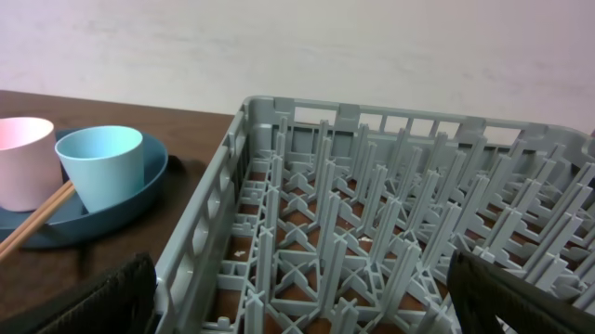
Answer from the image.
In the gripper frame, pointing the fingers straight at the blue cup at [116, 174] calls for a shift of 173 millimetres left and 57 millimetres down.
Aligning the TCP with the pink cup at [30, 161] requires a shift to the left.
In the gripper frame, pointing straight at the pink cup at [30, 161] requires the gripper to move down.
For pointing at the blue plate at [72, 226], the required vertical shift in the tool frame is down.
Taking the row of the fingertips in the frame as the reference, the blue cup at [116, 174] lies above it.
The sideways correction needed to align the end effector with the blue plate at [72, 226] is 198 millimetres left.
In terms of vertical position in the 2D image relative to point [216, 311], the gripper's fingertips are further up.
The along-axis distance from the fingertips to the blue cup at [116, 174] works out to 186 millimetres.
